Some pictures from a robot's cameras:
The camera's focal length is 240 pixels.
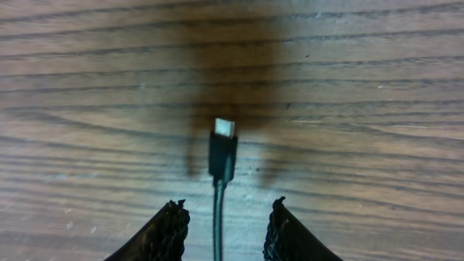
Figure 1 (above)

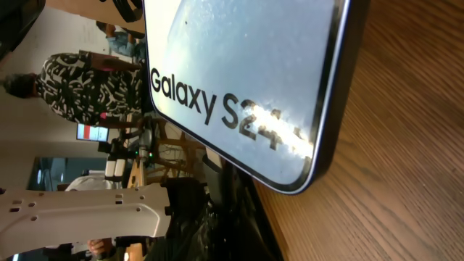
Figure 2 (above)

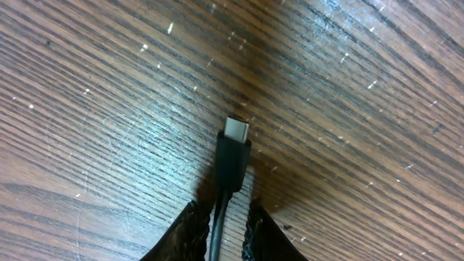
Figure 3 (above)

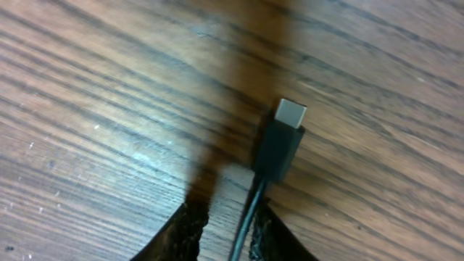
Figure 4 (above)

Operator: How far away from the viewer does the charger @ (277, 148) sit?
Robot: 7.8 centimeters.
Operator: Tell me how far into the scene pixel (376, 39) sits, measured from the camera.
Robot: 6.7 centimeters.
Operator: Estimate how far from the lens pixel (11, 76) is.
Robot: 7.9 centimeters.
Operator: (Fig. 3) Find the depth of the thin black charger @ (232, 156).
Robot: 8.5 centimeters.
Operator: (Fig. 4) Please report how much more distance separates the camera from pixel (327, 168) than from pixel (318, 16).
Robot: 2.1 centimeters.
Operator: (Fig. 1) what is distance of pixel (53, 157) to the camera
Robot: 11.0 centimeters.
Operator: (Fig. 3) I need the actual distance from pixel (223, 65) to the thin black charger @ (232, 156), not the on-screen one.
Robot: 3.2 centimeters.
